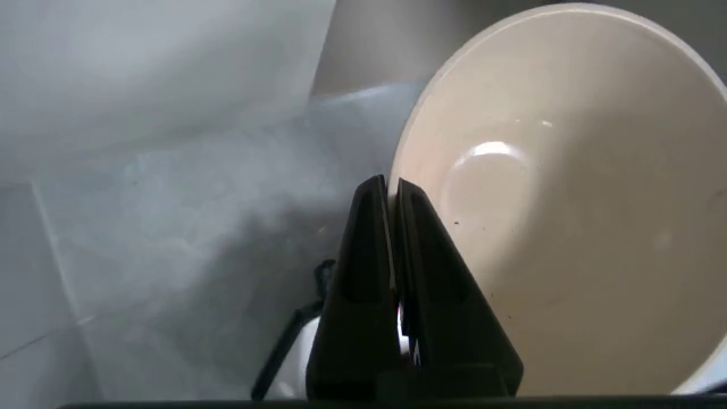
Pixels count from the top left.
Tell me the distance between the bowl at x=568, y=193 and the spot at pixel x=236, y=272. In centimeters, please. I'd say 59 centimeters.
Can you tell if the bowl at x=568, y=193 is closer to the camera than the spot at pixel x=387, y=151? yes
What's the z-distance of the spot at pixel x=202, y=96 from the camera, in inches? 14 inches or so.
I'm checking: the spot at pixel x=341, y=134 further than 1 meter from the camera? no
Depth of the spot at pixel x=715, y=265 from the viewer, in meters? It's about 0.14 meters away.
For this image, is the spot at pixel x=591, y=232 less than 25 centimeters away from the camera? yes
